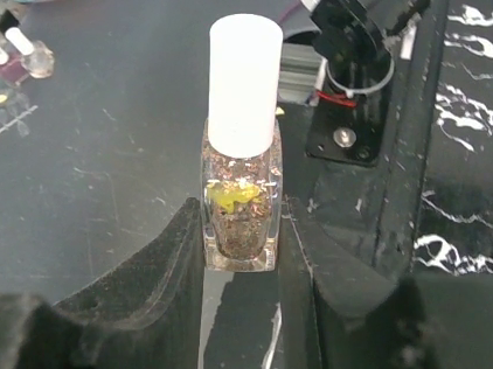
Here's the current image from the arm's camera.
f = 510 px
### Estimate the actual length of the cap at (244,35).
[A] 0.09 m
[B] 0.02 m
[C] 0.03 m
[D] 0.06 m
C

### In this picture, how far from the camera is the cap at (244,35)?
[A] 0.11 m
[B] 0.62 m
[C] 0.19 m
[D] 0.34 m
A

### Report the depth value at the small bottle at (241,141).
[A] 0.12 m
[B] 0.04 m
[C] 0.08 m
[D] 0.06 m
A

